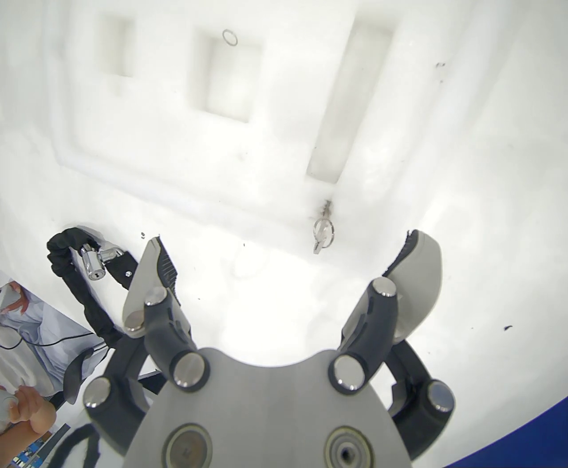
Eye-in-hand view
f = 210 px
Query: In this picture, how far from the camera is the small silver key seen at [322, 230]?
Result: The camera is 156 millimeters from the small silver key seen at [322, 230].
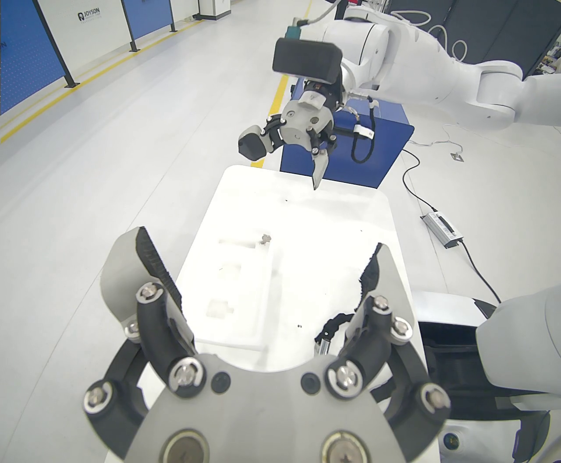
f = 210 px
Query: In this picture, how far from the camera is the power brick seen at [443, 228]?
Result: The camera is 1436 millimeters from the power brick seen at [443, 228].
